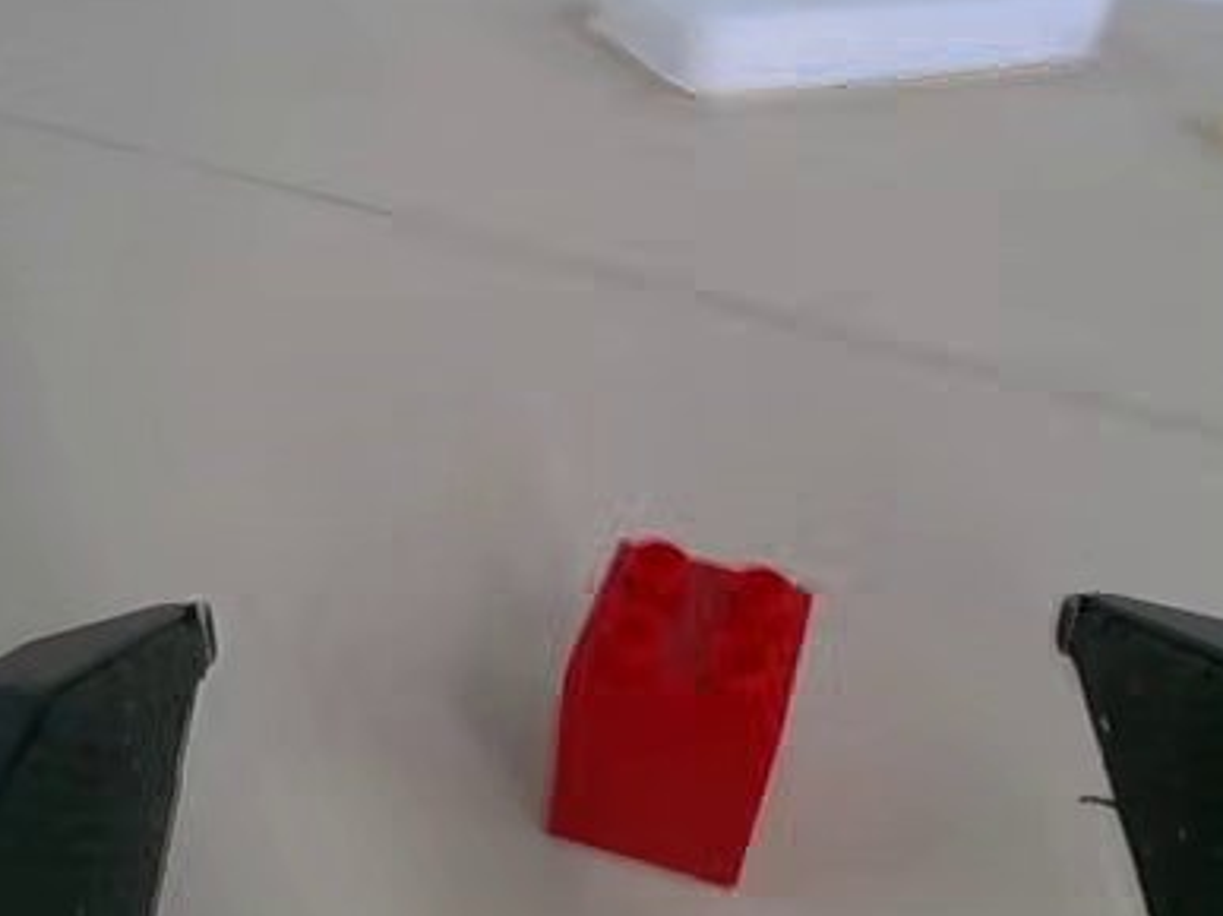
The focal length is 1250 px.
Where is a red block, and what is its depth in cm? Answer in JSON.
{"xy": [681, 709], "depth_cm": 16.2}
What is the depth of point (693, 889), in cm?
17.8
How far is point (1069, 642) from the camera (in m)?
0.104
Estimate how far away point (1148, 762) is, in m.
0.089
